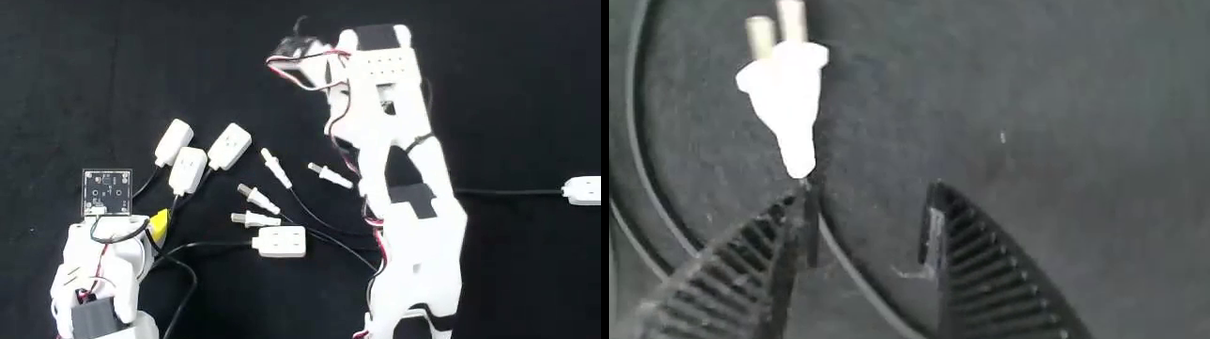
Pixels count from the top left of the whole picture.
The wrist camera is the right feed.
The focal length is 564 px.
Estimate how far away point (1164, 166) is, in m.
0.17
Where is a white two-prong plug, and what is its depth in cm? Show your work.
Location: (786, 88)
Edge pixels: (736, 79), (820, 91)
Apparent size = √((820 − 736)² + (91 − 79)²) = 85 px
Actual size ≈ 2.5 cm
Depth = focal length × actual size / apparent size = 564 × 2.5 / 85 = 16.6 cm
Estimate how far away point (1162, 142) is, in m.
0.17
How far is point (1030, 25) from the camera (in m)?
0.15
